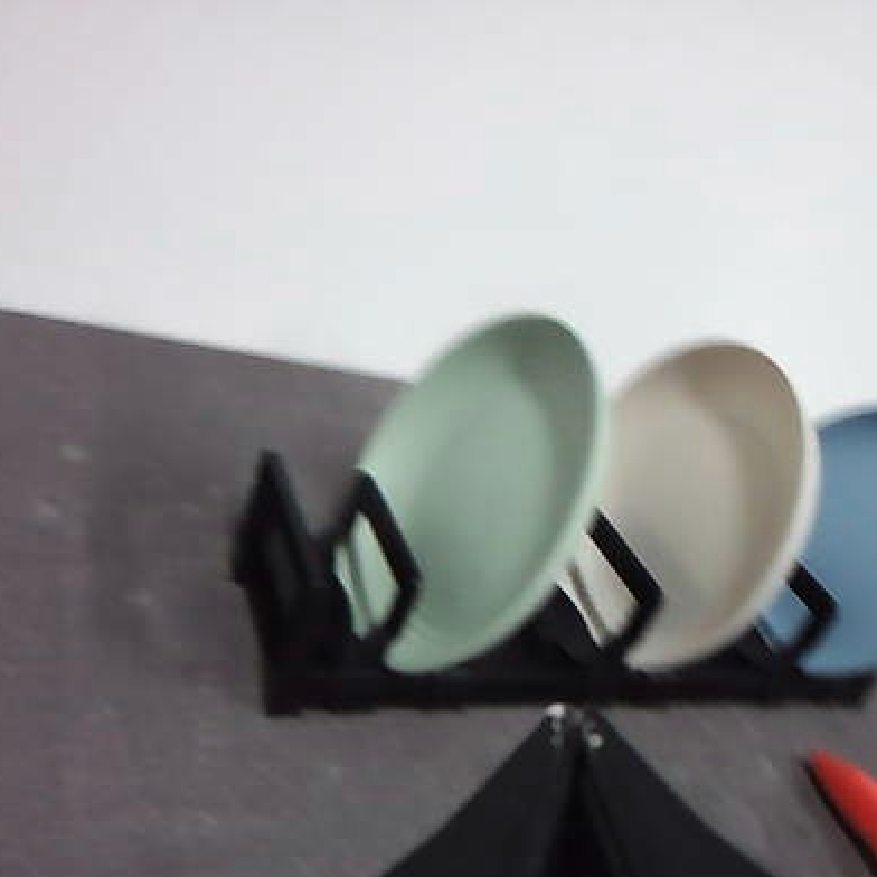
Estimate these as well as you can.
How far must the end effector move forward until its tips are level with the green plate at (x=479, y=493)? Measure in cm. Along the gripper's pointing direction, the green plate at (x=479, y=493) lies ahead of the fingertips by 40.7 centimetres.
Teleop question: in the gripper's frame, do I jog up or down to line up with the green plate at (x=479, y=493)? To aim directly at the green plate at (x=479, y=493), the end effector must shift, in its own frame, down.
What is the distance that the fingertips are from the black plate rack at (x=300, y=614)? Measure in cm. The black plate rack at (x=300, y=614) sits 34.6 centimetres from the gripper's fingertips.
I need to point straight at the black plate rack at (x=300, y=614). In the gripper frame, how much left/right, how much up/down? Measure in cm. To center the black plate rack at (x=300, y=614) on the tool axis, the gripper moves 12.2 centimetres to the left and 12.1 centimetres down.
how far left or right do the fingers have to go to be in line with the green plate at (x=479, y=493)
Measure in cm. The TCP must translate sideways to align with the green plate at (x=479, y=493), by 5.1 centimetres to the left.
